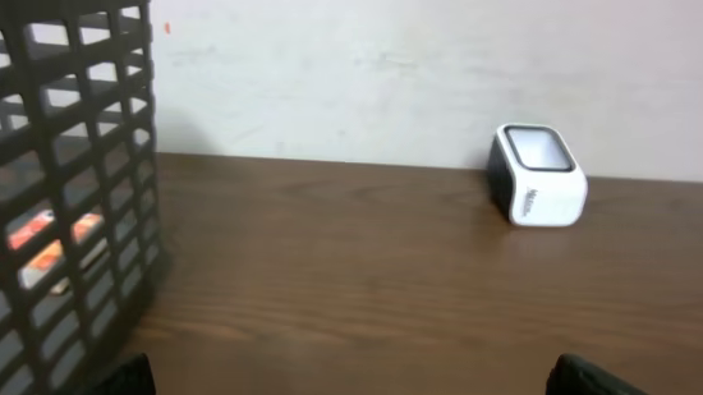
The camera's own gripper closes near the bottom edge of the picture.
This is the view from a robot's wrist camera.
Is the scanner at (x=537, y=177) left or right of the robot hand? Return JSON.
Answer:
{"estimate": "right"}
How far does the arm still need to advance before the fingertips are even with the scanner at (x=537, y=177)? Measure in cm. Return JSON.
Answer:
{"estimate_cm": 37.6}
